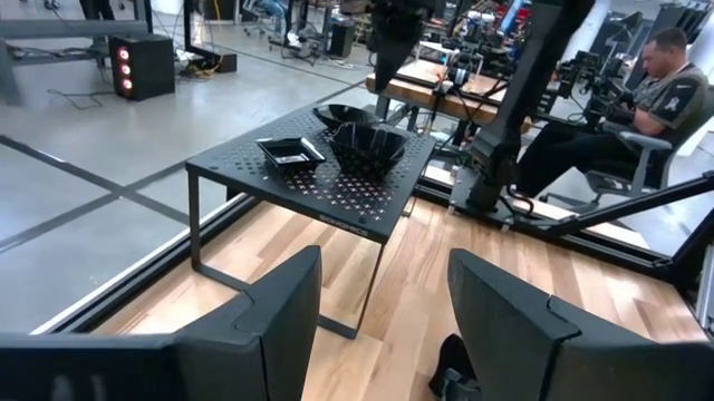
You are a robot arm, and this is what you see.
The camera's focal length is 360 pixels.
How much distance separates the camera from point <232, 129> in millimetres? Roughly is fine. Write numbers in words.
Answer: two thousand nine hundred eleven millimetres
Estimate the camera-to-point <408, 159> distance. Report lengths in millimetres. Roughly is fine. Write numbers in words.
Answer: five hundred seven millimetres
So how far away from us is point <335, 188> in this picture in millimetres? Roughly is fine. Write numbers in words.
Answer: three hundred ninety-five millimetres
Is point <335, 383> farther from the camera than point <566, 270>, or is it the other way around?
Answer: point <566, 270>
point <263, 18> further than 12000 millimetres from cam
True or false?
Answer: false
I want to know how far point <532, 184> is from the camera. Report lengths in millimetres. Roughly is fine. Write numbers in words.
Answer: one thousand eight hundred sixty-seven millimetres
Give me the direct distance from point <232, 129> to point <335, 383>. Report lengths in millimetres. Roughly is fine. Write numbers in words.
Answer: two thousand eight hundred forty-three millimetres
